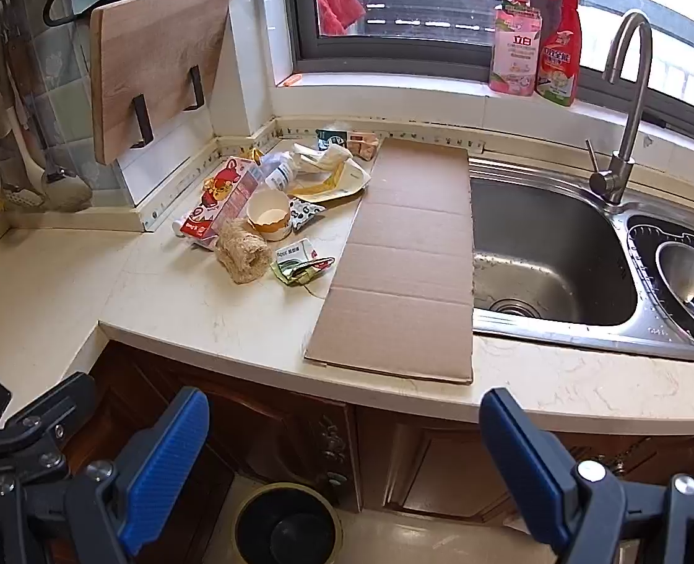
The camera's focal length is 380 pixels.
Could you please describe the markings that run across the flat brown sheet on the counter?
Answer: Straight horizontal crease lines
Which is further into the scene, the black bin near column 288, row 531 or the red cartoon carton near column 225, row 195?
Answer: The black bin
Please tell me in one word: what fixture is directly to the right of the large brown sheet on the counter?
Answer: Sink
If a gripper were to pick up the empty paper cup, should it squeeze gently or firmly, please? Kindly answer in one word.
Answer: Gently
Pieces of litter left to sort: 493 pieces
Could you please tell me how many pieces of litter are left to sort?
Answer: There are 493 pieces of litter left to sort.
how much further is the steel sink near column 546, row 244 than the flat cardboard sheet near column 407, row 263 from the cam
Answer: 22.5 cm
